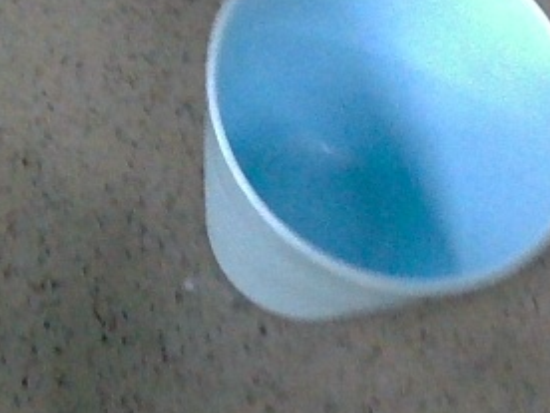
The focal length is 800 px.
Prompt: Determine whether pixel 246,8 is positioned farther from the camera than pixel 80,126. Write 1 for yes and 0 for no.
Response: 0

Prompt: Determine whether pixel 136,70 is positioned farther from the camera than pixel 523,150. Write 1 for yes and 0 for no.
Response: 1

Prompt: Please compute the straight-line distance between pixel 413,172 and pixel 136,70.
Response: 3.3 inches

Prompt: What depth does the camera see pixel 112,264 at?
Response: 8.4 inches

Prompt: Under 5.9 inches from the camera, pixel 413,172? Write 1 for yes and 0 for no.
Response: 0

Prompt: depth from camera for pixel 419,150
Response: 8.0 inches

